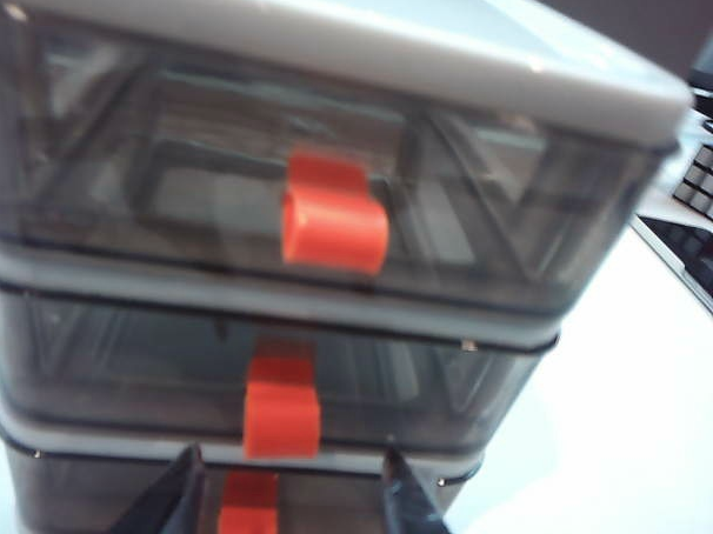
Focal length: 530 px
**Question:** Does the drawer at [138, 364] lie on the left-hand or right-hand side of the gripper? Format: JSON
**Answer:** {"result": "left"}

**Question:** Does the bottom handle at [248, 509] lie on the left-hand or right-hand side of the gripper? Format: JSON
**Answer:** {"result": "left"}

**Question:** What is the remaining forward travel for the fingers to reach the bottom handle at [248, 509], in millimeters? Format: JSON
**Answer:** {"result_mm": 30}

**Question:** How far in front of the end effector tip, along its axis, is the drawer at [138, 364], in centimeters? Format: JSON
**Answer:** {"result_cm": 3}

